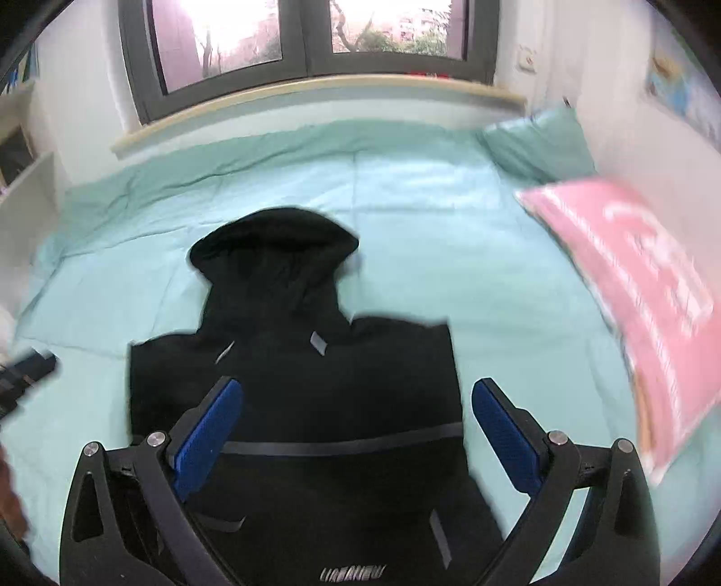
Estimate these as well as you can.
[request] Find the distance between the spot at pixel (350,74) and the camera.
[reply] Estimated at 66.1 cm.
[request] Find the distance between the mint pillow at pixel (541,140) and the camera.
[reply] Estimated at 54.0 cm.
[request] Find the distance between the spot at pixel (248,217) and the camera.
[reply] Estimated at 45.3 cm.
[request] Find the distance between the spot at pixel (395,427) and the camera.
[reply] Estimated at 31.6 cm.
